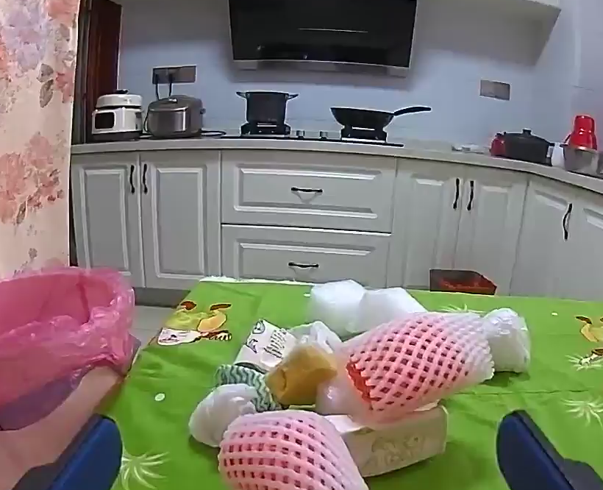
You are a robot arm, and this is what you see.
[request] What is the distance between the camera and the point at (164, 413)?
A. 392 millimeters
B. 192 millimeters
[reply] A. 392 millimeters
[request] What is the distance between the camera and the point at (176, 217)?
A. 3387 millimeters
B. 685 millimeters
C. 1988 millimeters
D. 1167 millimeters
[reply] C. 1988 millimeters
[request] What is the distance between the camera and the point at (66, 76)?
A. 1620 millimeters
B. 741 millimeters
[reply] B. 741 millimeters
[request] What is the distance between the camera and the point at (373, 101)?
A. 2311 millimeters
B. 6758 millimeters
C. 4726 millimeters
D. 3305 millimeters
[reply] A. 2311 millimeters
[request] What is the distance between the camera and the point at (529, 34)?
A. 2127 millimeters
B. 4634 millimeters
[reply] A. 2127 millimeters
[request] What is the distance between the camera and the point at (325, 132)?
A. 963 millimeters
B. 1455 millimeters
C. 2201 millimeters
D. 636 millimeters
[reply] C. 2201 millimeters
